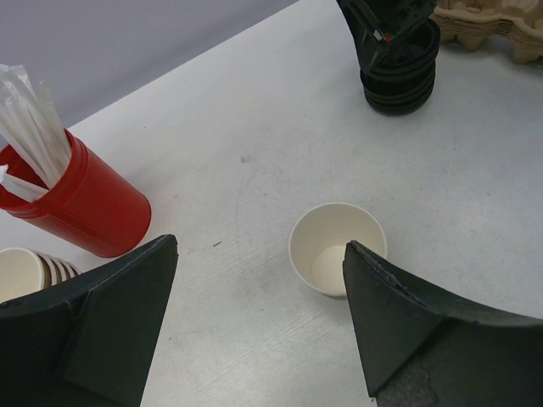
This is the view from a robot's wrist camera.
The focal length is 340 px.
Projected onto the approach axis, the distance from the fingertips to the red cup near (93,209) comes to 14.8 centimetres.
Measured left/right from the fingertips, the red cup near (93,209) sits 19.4 centimetres left.
